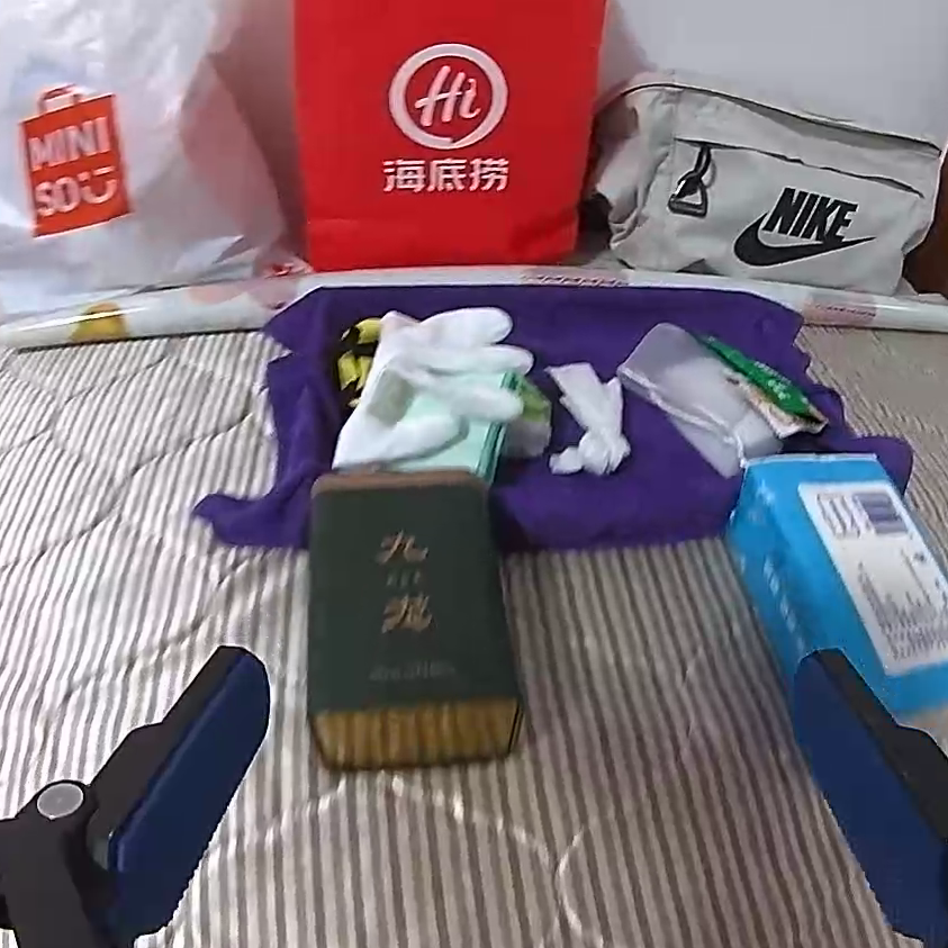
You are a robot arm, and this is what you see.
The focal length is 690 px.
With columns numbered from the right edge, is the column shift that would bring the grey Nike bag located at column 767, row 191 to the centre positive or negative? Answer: positive
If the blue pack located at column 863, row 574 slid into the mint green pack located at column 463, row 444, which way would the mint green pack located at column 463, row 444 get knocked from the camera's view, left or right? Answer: left
